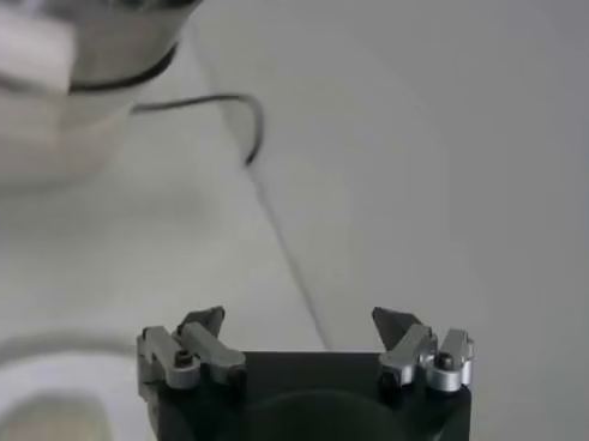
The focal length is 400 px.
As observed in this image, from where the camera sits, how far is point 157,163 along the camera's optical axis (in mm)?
457

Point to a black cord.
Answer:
[258,125]

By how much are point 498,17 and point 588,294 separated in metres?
0.253

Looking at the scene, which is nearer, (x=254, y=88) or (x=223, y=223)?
(x=223, y=223)

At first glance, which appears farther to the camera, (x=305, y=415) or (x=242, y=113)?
(x=242, y=113)

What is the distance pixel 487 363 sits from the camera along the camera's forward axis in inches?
15.72

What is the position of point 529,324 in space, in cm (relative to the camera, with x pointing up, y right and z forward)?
(-9.6, 21.8, 37.3)

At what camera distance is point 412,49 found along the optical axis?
16.44 inches

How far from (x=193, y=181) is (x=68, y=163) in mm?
137

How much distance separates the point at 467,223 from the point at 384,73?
7.24 inches

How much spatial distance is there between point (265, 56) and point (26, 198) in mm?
351

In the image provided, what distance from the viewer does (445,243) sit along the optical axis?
0.416m

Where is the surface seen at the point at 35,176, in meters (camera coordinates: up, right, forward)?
(0.041, -0.241, 0.360)

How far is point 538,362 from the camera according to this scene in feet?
1.221

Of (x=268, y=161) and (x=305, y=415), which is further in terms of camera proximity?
(x=268, y=161)

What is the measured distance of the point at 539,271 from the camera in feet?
1.186

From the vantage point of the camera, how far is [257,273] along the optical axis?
473 mm

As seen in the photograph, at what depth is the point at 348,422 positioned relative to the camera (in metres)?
0.124
